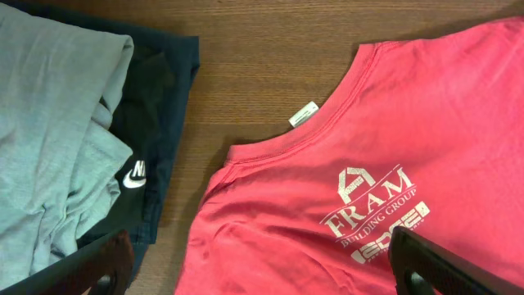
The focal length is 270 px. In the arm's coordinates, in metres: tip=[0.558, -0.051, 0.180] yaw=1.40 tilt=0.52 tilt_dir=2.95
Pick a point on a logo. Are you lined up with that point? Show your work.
Logo: pixel (132, 183)
Spot straight below the gripper: (259, 190)
Error right in the picture: about -0.113 m
Error up in the picture: about 0.010 m
Picture right, in the arm's axes = (cos(yaw), sin(yaw)) = (cos(1.40), sin(1.40)) = (0.170, 0.985)
Picture up, in the arm's axes = (-sin(yaw), cos(yaw)) = (-0.985, 0.170)
Move = error right * picture right + error up * picture up = -0.113 * (0.170, 0.985) + 0.010 * (-0.985, 0.170) = (-0.029, -0.110) m
New position = tip + move = (0.558, -0.051) + (-0.029, -0.110) = (0.529, -0.161) m
Distance to move = sqrt((-0.029)^2 + (-0.110)^2) = 0.114 m
Lined up (within 0.02 m)? 0.114 >= 0.02, so no
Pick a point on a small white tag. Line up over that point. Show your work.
Small white tag: pixel (308, 111)
Spot straight below the gripper: (259, 190)
Error right in the picture: about 0.051 m
Error up in the picture: about 0.085 m
Picture right, in the arm's axes = (cos(yaw), sin(yaw)) = (cos(1.40), sin(1.40)) = (0.170, 0.985)
Picture up, in the arm's axes = (-sin(yaw), cos(yaw)) = (-0.985, 0.170)
Move = error right * picture right + error up * picture up = 0.051 * (0.170, 0.985) + 0.085 * (-0.985, 0.170) = (-0.075, 0.065) m
New position = tip + move = (0.558, -0.051) + (-0.075, 0.065) = (0.483, 0.014) m
Distance to move = sqrt((-0.075)^2 + 0.065^2) = 0.099 m
Lined up already (within 0.02 m)? 0.099 >= 0.02, so no
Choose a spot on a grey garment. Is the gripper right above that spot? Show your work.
Grey garment: pixel (64, 61)
Spot straight below the gripper: (259, 190)
Error right in the picture: about -0.146 m
Error up in the picture: about 0.103 m
Picture right, in the arm's axes = (cos(yaw), sin(yaw)) = (cos(1.40), sin(1.40)) = (0.170, 0.985)
Picture up, in the arm's axes = (-sin(yaw), cos(yaw)) = (-0.985, 0.170)
Move = error right * picture right + error up * picture up = -0.146 * (0.170, 0.985) + 0.103 * (-0.985, 0.170) = (-0.126, -0.126) m
New position = tip + move = (0.558, -0.051) + (-0.126, -0.126) = (0.432, -0.177) m
Distance to move = sqrt((-0.126)^2 + (-0.126)^2) = 0.178 m
Lined up (within 0.02 m)? 0.178 >= 0.02, so no
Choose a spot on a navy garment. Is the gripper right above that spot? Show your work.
Navy garment: pixel (178, 47)
Spot straight below the gripper: (259, 190)
Error right in the picture: about -0.075 m
Error up in the picture: about 0.132 m
Picture right, in the arm's axes = (cos(yaw), sin(yaw)) = (cos(1.40), sin(1.40)) = (0.170, 0.985)
Picture up, in the arm's axes = (-sin(yaw), cos(yaw)) = (-0.985, 0.170)
Move = error right * picture right + error up * picture up = -0.075 * (0.170, 0.985) + 0.132 * (-0.985, 0.170) = (-0.143, -0.051) m
New position = tip + move = (0.558, -0.051) + (-0.143, -0.051) = (0.415, -0.102) m
Distance to move = sqrt((-0.143)^2 + (-0.051)^2) = 0.152 m
Lined up (within 0.02 m)? 0.152 >= 0.02, so no
